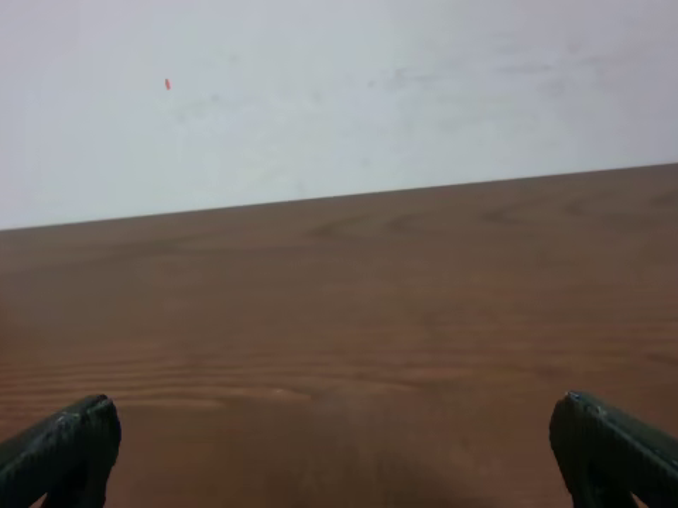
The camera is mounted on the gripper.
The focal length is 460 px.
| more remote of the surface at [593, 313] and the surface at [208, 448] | The surface at [593, 313] |
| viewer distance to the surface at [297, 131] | 581 mm |
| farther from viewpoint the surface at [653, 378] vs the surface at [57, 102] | The surface at [57, 102] |
